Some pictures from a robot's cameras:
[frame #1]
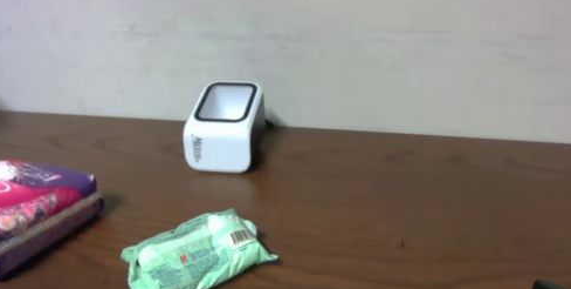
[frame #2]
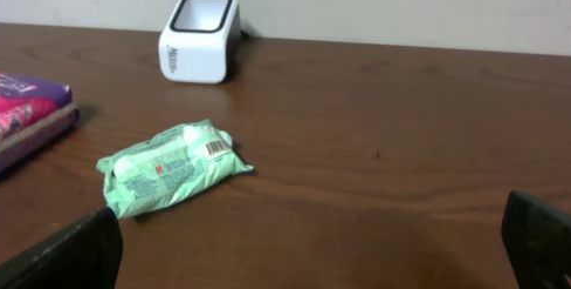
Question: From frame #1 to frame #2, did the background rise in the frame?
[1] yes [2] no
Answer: [1] yes

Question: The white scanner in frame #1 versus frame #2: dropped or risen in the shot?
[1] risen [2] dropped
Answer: [2] dropped

